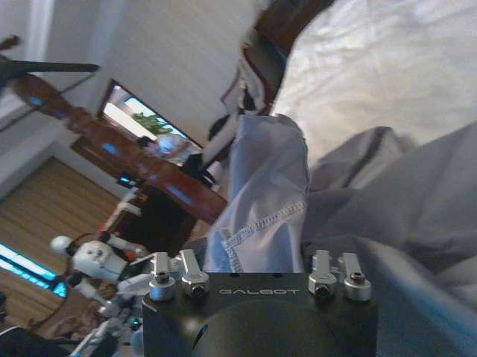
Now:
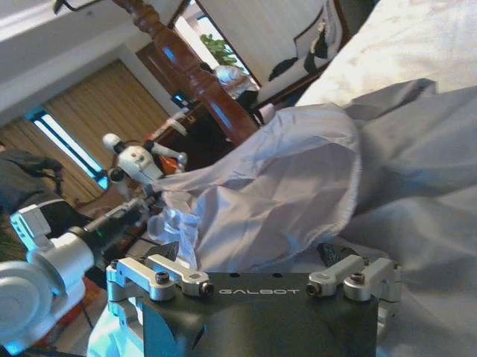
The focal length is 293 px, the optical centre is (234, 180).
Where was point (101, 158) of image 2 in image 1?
[53, 263]
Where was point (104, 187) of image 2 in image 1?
[62, 294]
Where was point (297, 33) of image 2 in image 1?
[222, 94]
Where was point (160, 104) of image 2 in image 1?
[107, 190]
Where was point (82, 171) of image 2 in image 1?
[32, 284]
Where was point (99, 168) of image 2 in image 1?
[52, 275]
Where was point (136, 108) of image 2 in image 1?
[81, 200]
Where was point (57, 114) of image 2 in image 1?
out of view
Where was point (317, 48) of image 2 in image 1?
[245, 103]
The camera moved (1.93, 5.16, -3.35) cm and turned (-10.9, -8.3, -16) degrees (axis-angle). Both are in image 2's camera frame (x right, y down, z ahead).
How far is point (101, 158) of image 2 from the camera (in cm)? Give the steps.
In image 1: (53, 263)
Lens distortion: small
Corrected for the turn = (53, 263) rotated by (10.9, 8.3, 16) degrees = (103, 160)
Parallax in x = 103 - 101 = 2 px, too small to triangulate
Depth by eye: about 480.8 cm
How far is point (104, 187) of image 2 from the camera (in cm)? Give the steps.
In image 1: (62, 294)
Lens distortion: small
Corrected for the turn = (62, 294) rotated by (10.9, 8.3, 16) degrees = (105, 189)
Parallax in y = 189 - 187 = 2 px, too small to triangulate
Depth by eye: about 480.7 cm
